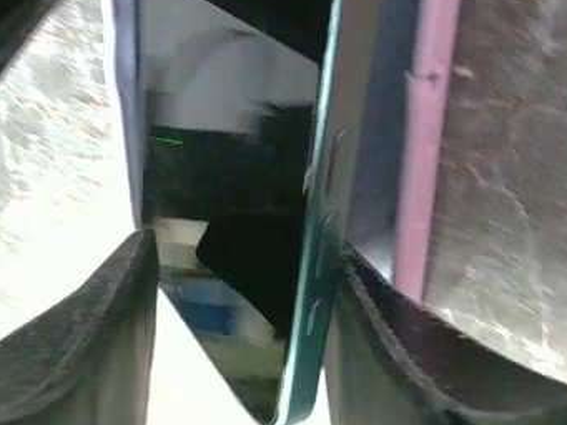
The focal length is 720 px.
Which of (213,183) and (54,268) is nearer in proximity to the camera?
(213,183)

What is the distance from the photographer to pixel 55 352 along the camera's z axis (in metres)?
0.085

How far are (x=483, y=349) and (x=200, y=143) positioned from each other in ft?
0.234

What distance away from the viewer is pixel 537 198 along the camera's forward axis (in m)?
0.130

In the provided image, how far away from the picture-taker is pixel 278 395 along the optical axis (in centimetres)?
14.4

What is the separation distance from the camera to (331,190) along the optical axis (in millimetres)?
126

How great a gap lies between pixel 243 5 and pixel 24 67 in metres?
0.098

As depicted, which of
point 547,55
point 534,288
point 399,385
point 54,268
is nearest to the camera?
point 399,385

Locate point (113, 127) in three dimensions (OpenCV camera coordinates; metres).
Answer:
(-0.045, -0.023, 0.186)

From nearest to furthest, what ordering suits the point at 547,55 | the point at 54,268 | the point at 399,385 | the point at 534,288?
the point at 399,385 < the point at 547,55 < the point at 534,288 < the point at 54,268

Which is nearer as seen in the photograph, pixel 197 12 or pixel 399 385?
pixel 399 385

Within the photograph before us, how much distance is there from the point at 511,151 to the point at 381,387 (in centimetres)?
6.4

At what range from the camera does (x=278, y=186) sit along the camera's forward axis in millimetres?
132

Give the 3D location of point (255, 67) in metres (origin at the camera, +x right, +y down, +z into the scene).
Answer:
(-0.005, -0.026, 0.127)

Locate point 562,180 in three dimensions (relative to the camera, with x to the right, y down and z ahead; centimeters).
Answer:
(4.8, -0.6, 12.6)

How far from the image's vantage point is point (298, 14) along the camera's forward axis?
11.9cm

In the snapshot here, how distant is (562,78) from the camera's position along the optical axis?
11.8 centimetres

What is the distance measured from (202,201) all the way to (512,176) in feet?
0.194

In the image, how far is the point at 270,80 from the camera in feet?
0.415

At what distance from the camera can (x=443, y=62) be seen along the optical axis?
12.6 cm

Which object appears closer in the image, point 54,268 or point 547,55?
point 547,55

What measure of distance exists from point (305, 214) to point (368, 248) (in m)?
0.024

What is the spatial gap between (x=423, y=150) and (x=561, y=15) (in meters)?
0.034
